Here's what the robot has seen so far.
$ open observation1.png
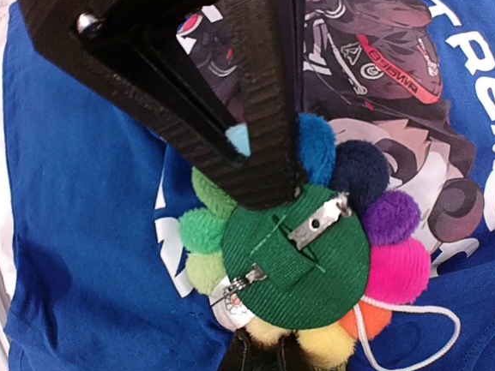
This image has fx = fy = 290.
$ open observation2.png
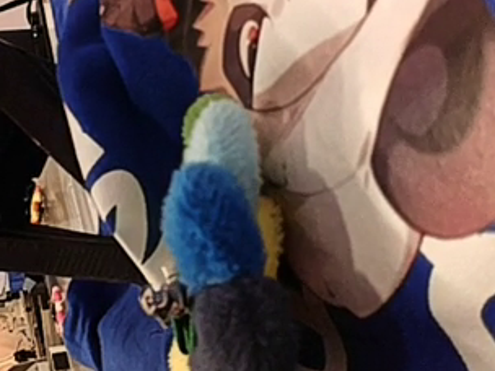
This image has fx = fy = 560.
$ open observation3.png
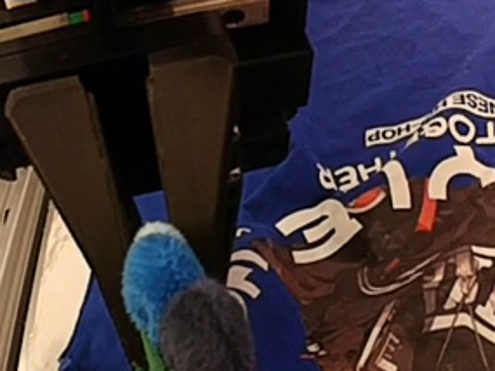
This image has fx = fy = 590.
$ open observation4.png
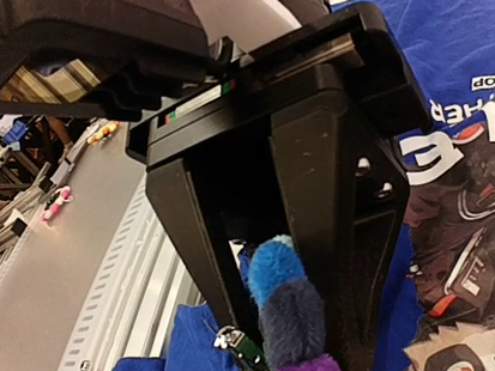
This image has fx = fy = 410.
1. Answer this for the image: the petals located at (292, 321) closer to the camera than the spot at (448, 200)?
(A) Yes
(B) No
A
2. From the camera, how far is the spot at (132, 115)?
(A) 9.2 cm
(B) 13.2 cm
A
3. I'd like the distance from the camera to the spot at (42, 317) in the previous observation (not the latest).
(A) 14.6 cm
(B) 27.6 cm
B
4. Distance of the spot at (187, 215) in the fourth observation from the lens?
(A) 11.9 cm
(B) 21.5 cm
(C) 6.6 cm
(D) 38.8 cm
A
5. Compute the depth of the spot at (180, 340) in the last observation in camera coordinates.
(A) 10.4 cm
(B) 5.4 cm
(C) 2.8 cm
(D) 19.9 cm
D
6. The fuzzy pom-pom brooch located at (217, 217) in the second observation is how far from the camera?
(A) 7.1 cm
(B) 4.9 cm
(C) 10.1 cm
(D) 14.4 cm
A
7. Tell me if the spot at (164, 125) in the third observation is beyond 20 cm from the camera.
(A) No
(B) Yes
A
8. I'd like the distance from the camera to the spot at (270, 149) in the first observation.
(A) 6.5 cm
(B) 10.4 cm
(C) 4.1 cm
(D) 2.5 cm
A
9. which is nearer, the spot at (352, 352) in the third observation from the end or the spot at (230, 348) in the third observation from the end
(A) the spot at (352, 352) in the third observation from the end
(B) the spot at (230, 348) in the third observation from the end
B
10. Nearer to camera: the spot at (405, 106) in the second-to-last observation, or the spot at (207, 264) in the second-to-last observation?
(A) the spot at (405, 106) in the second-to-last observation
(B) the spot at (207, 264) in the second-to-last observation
B
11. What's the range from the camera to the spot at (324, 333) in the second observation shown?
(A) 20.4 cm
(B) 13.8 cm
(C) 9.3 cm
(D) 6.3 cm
C
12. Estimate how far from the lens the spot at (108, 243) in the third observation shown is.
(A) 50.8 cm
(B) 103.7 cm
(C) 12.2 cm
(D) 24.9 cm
C
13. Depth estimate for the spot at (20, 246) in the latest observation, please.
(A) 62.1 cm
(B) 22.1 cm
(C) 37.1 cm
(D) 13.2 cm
A
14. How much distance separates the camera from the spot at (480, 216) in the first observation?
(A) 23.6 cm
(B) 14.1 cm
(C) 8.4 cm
C
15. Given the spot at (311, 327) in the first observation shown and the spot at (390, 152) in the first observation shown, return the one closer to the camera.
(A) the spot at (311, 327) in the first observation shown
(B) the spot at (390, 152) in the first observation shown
A
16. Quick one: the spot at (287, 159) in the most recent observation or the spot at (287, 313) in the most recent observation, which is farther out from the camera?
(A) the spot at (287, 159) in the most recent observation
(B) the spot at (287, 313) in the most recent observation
A
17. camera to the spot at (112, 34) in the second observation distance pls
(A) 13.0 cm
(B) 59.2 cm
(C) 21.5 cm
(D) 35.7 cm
A
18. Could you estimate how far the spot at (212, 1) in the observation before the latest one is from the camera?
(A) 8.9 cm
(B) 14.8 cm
B
